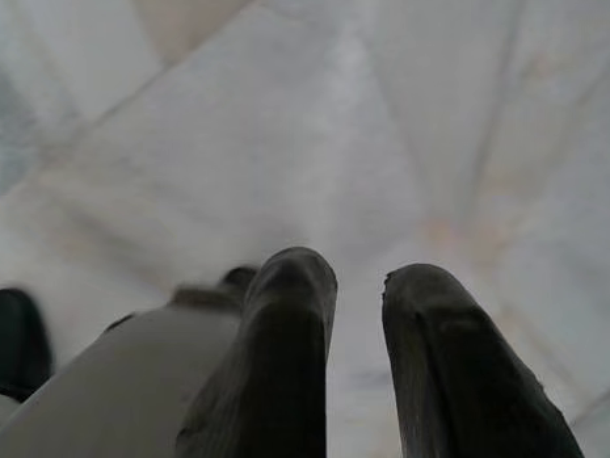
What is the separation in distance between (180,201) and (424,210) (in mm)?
293

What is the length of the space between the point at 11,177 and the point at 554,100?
0.65 metres

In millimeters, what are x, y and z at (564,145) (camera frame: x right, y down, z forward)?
(320, -103, 645)

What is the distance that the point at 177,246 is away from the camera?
25.06 inches

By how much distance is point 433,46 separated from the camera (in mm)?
632

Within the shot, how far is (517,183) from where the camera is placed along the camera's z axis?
64.4 centimetres

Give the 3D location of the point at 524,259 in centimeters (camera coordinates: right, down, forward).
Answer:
(27.3, 3.8, 65.0)

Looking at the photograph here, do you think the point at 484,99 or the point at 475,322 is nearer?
the point at 475,322

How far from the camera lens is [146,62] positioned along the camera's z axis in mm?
625

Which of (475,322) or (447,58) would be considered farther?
(447,58)

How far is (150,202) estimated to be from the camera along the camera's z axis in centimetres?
63.3

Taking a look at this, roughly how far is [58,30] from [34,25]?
2.7cm

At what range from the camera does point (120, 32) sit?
0.62 m

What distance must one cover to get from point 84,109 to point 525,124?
20.64 inches

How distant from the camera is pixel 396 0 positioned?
62.8cm

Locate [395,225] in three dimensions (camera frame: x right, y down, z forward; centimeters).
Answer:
(10.9, -0.4, 64.1)

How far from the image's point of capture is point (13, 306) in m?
0.62

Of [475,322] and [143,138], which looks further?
[143,138]

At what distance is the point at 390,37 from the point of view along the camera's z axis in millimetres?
630

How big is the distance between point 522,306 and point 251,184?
37.0cm

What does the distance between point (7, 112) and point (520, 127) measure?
1.987 feet
